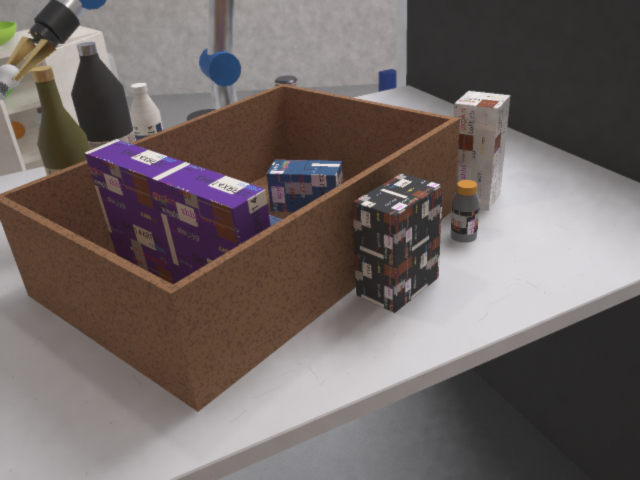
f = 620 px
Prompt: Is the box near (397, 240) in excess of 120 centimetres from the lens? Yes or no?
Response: no

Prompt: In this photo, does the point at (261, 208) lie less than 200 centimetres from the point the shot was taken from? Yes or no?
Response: yes

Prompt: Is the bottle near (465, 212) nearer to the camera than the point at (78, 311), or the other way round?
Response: point at (78, 311)

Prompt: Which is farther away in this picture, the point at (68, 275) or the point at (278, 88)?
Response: point at (278, 88)

